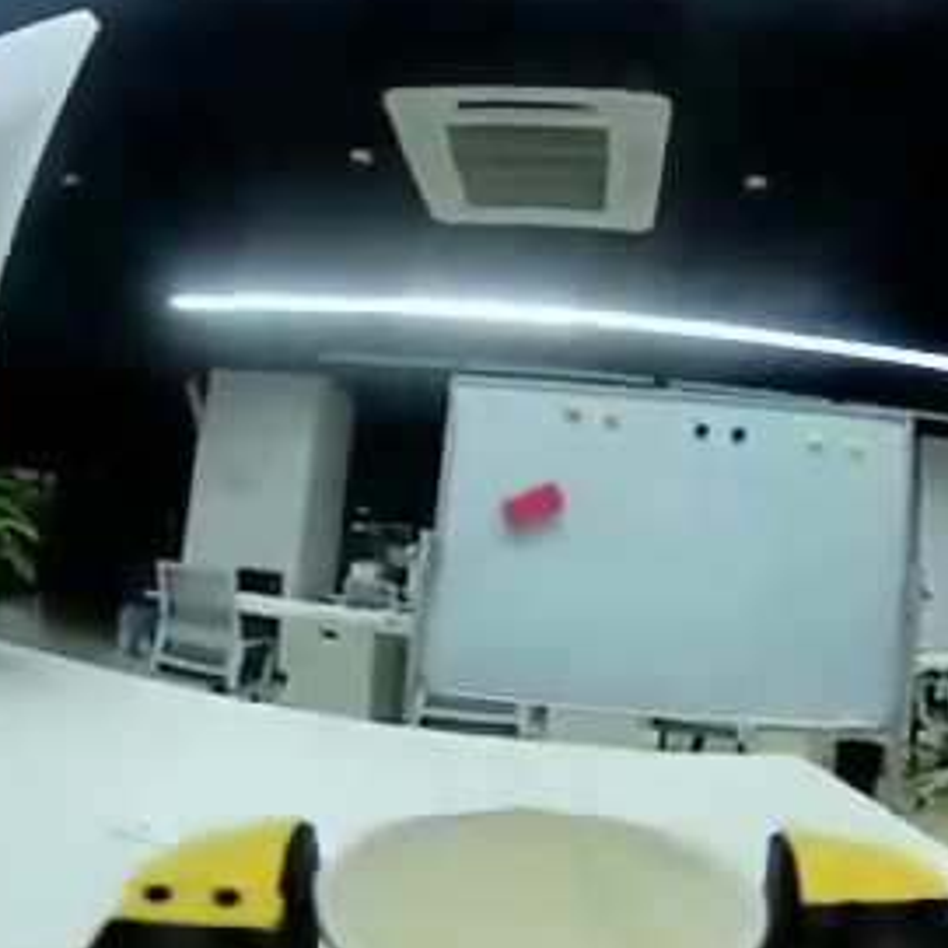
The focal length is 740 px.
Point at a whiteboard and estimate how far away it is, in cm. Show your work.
Pixel: (729, 550)
Endpoints: (658, 715), (688, 394)
Apparent size = √((688 − 658)² + (715 − 394)²) = 322 px
Physical size ≈ 58.6 cm
Depth = focal length × physical size ÷ apparent size = 740 × 58.6 ÷ 322 = 134.7 cm
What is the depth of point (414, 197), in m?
3.154
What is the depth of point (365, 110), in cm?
251.4
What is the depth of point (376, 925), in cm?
7.8
